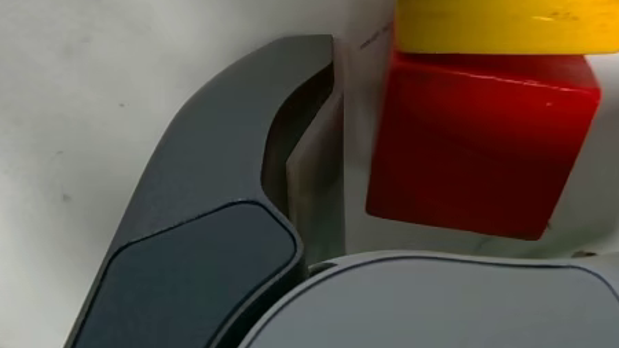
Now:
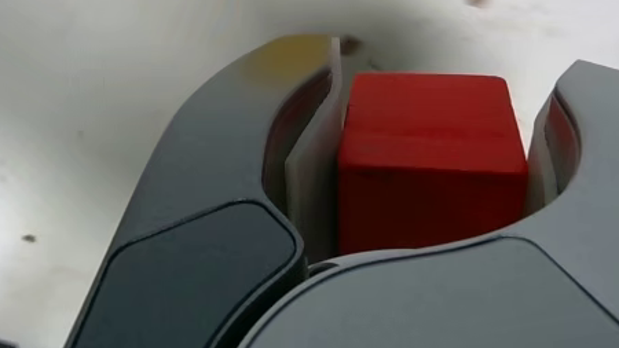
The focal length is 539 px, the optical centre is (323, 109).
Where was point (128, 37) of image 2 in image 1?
[165, 82]
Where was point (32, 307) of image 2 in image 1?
out of view
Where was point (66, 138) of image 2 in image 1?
[44, 197]
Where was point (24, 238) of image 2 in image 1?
out of view
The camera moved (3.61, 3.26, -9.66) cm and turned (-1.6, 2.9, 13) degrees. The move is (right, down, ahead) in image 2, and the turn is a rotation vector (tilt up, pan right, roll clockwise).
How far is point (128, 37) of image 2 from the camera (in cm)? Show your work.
Match in image 1: (165, 82)
Lens distortion: small
Without the rotation = (165, 82) rotated by (1.6, -2.9, -13) degrees = (131, 106)
Disparity in y = 106 - 37 = 69 px
Pixels from centre = 106 - 109 = -3 px
Depth = (focal length * move down - pixels from centre * move ahead) / disparity = (539 * 3.26 - (-3) * (-9.66)) / 69 = (1757.14 - 28.98) / 69 = 1728.16 / 69 = 25.0 cm
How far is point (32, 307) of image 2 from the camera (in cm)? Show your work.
Match in image 1: out of view, so can't triangulate
Estimated depth ~ 34.8 cm
